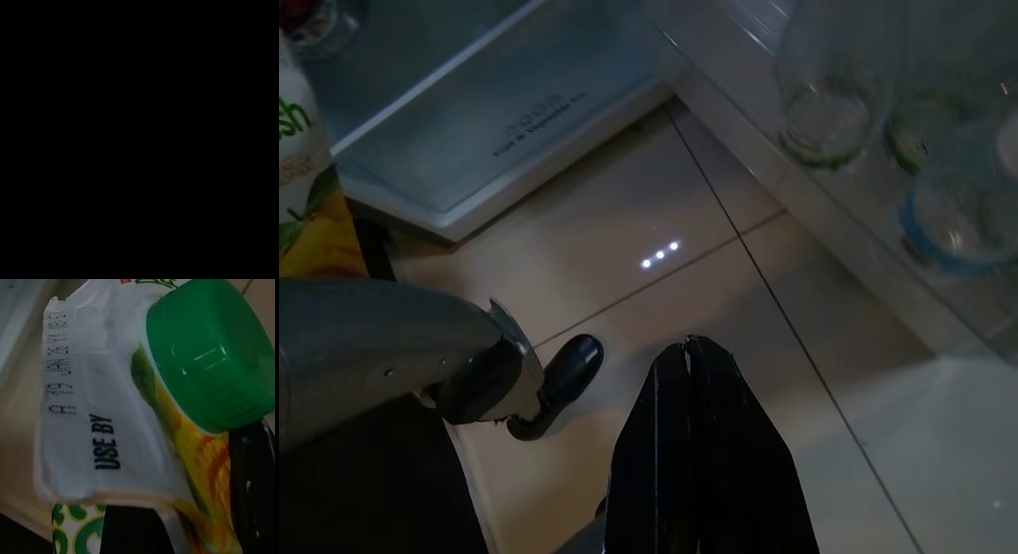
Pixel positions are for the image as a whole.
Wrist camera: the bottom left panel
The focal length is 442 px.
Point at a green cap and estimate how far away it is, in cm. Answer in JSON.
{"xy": [211, 354], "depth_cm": 6.9}
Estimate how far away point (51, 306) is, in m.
0.106
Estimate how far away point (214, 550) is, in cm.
6.7
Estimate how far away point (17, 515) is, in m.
0.698
